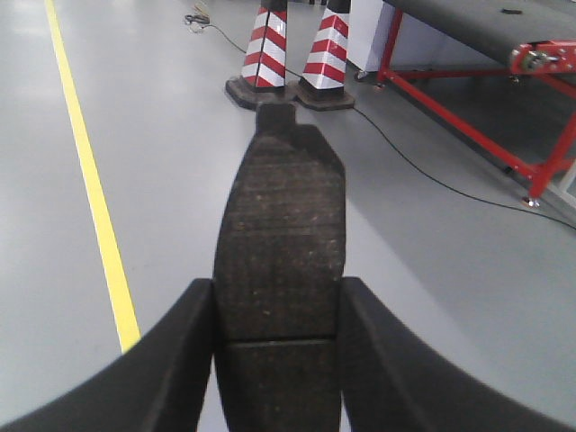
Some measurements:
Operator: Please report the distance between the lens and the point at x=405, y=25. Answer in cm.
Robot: 290.1 cm
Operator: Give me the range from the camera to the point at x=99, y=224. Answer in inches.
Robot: 63.3 in
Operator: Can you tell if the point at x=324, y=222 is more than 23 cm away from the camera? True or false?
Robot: false
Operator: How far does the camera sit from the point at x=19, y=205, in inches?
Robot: 63.9 in
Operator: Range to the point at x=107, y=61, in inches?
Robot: 107.9 in
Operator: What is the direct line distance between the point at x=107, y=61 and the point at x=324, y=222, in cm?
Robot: 295.2 cm
